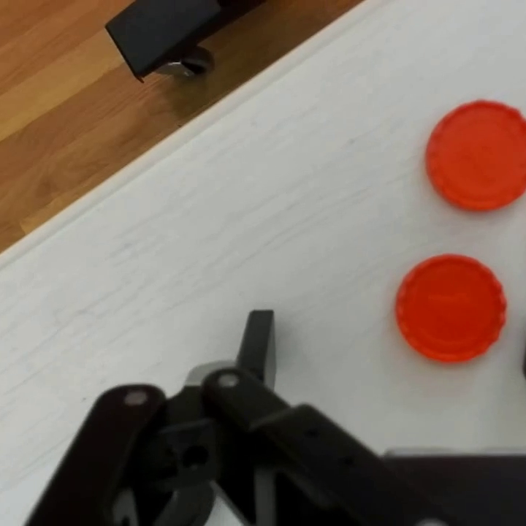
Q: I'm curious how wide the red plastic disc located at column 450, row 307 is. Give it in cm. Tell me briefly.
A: Close to 3.2 centimetres.
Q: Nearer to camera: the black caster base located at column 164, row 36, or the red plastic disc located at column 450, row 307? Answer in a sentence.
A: It looks like the red plastic disc is nearer.
